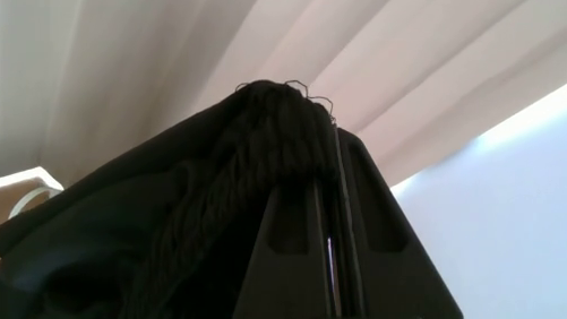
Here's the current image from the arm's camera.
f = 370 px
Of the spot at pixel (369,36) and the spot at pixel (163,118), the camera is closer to the spot at pixel (369,36).
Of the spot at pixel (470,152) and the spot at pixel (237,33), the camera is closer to the spot at pixel (237,33).
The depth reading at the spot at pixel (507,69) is 0.703 m.
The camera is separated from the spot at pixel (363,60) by 0.725 m.
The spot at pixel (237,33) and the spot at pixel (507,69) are 0.524 m apart.
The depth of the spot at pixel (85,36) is 0.761 m.
